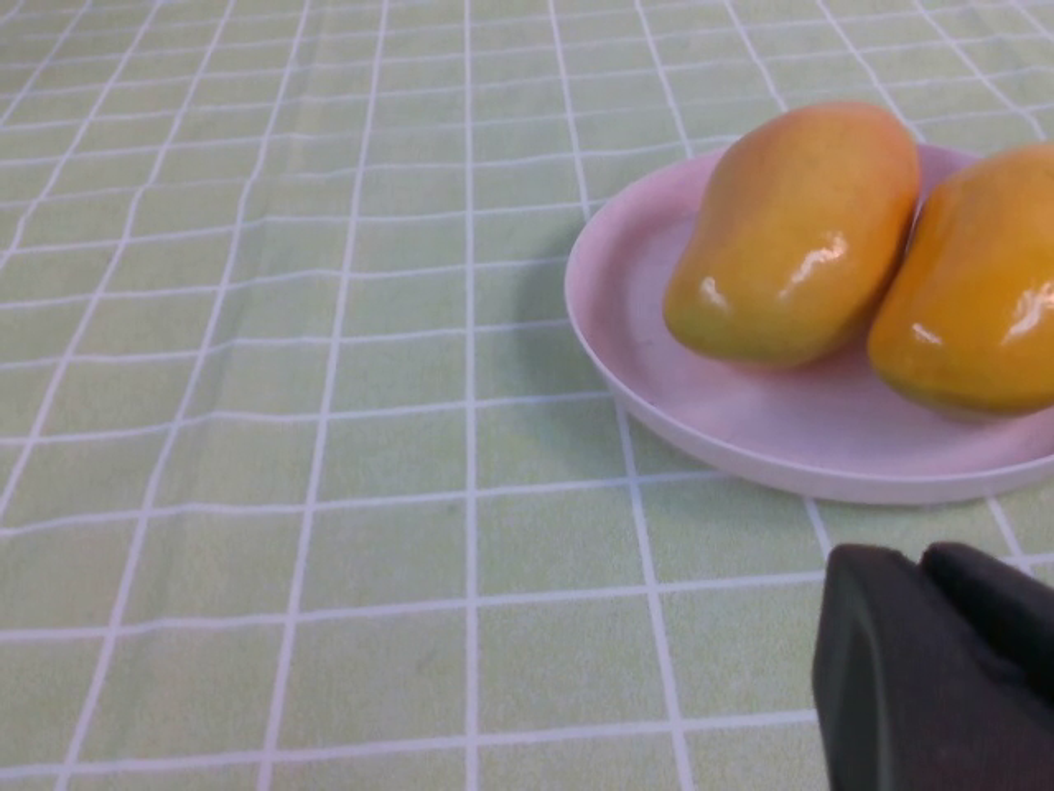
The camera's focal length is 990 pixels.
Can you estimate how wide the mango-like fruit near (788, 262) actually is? 0.063 meters wide.
